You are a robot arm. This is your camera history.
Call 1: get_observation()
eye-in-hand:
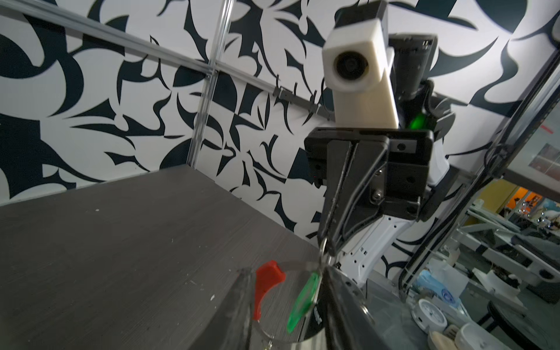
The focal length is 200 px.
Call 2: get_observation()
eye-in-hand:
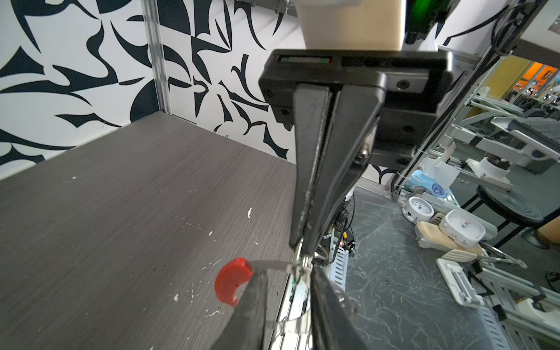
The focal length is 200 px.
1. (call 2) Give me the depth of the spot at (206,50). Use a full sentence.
From where the picture was taken, the spot at (206,50) is about 71 centimeters away.
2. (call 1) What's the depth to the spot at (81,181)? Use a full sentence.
Looking through the camera, the spot at (81,181) is about 59 centimeters away.
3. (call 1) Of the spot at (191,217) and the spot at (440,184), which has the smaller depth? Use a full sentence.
Out of the spot at (191,217) and the spot at (440,184), closest to the camera is the spot at (440,184).
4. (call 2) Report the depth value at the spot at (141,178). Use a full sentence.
The distance from the camera to the spot at (141,178) is 55 centimeters.
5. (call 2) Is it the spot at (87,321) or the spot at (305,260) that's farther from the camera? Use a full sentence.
Of the pair the spot at (87,321) and the spot at (305,260), the one farther out is the spot at (87,321).
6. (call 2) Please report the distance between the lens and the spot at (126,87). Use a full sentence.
The spot at (126,87) lies at roughly 70 centimeters from the camera.
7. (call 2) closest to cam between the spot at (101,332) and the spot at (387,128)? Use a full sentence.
Of the spot at (101,332) and the spot at (387,128), the lower depth value goes to the spot at (387,128).
